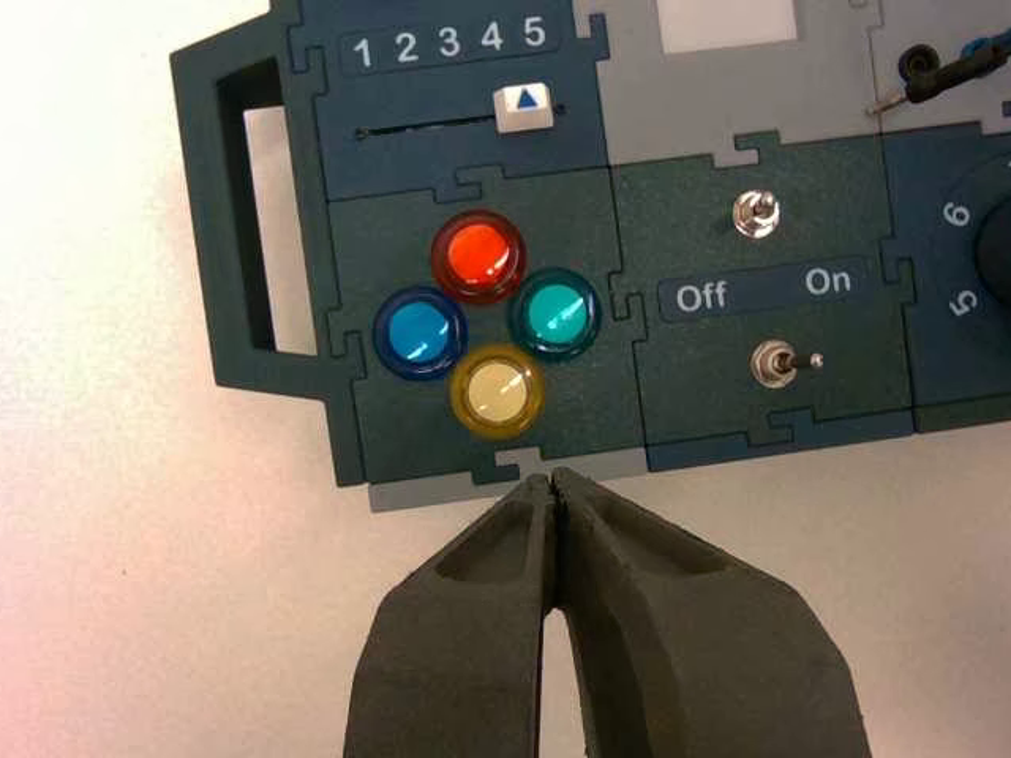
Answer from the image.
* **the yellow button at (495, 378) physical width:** 1.3 in
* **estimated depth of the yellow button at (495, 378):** 9.3 in
